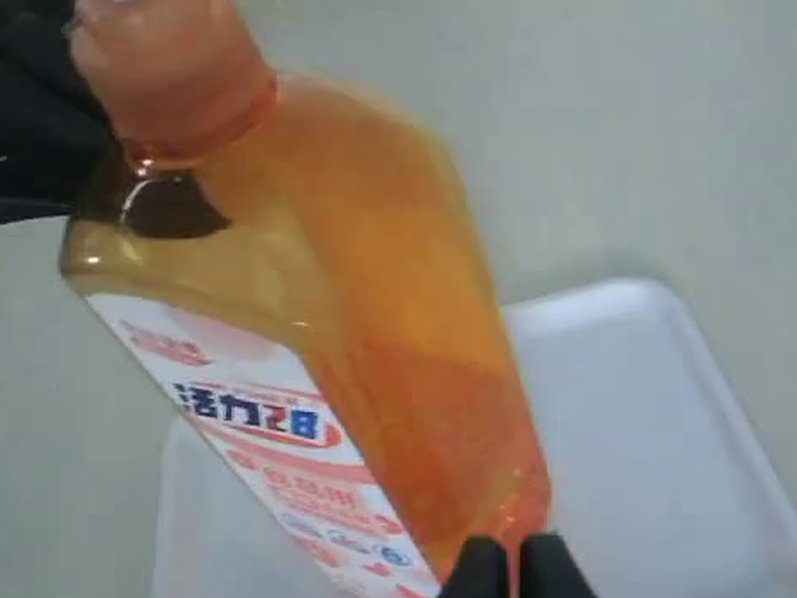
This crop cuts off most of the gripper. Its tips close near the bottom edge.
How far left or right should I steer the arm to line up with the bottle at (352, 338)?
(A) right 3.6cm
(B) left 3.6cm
B
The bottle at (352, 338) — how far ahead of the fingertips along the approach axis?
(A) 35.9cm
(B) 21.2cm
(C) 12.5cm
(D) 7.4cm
D
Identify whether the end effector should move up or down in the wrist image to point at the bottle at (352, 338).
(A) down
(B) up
B
